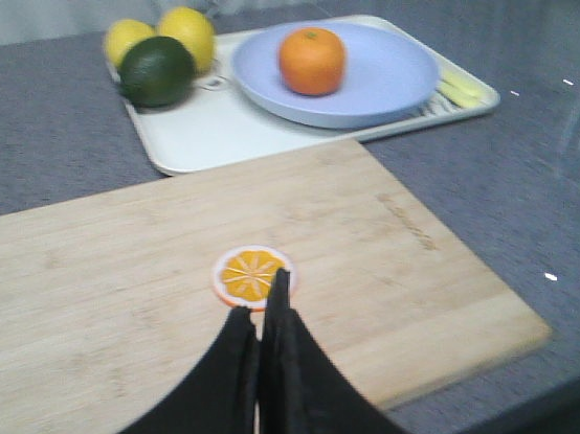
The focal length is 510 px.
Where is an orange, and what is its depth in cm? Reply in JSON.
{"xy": [313, 54], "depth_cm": 52.3}
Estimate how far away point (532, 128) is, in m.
0.529
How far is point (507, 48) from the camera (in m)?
0.682
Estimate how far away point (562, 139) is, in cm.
51.2
